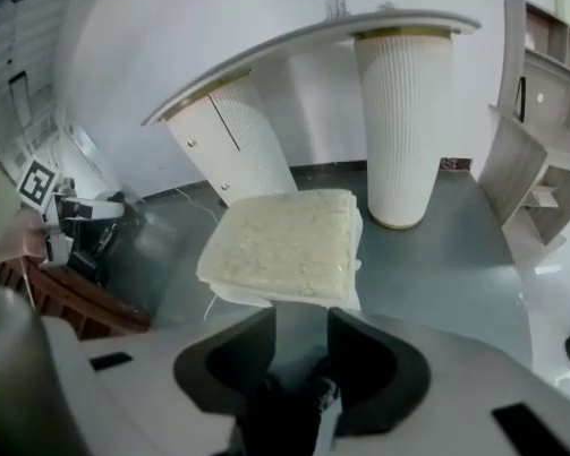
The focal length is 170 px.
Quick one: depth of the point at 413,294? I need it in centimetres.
51.9 cm, roughly.
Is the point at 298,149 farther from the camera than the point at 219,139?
yes
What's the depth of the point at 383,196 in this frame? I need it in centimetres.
The point at 383,196 sits about 59.5 cm away.
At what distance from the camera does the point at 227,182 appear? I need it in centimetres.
Close to 69.3 cm.
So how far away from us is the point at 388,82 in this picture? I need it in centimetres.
About 30.1 cm from the camera.
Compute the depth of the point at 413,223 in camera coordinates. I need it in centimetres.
It's about 64.9 cm away.
